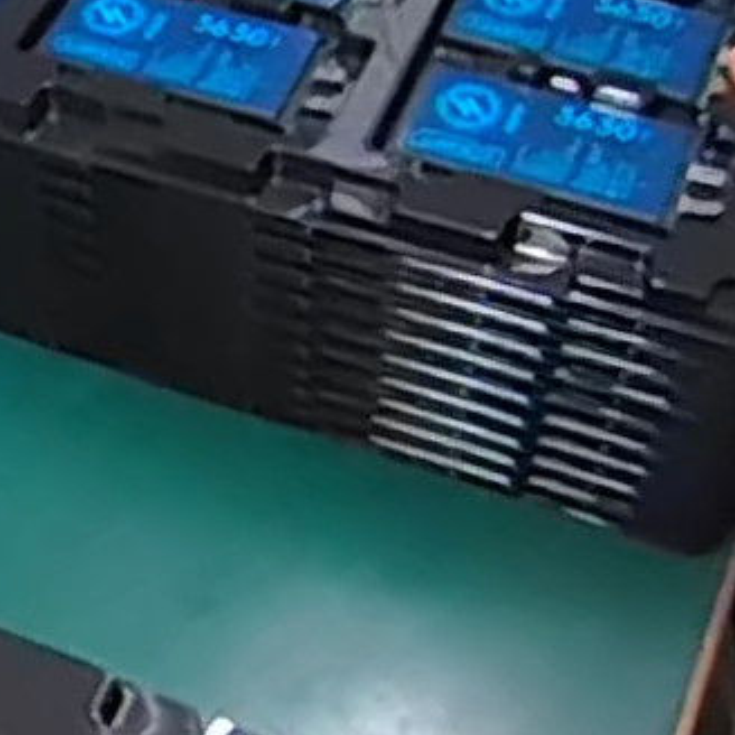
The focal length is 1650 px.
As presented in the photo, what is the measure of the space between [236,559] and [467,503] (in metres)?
0.079

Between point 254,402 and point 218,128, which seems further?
point 254,402

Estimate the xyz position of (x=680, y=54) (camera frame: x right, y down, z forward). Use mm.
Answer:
(100, -101, 546)

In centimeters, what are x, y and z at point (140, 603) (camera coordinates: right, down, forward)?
(-7.3, 7.6, 52.2)

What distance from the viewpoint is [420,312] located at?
504 millimetres

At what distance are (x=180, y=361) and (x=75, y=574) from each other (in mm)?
85

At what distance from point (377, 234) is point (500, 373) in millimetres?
60

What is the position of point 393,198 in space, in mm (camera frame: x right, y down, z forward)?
(7, -50, 492)

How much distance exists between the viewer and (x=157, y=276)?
1.753ft

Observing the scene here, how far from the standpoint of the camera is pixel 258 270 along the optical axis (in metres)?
0.515

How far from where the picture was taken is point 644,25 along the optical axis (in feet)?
1.810

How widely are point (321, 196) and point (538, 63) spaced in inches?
3.54

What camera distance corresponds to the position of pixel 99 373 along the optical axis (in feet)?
1.876

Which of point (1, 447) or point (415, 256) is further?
point (1, 447)

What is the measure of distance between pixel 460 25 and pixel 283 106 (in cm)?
7.1

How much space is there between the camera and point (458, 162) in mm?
505

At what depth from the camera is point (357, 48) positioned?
1.750 ft

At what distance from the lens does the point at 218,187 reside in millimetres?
495

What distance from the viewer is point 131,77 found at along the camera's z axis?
516 mm

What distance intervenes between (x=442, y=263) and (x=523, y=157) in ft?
0.148
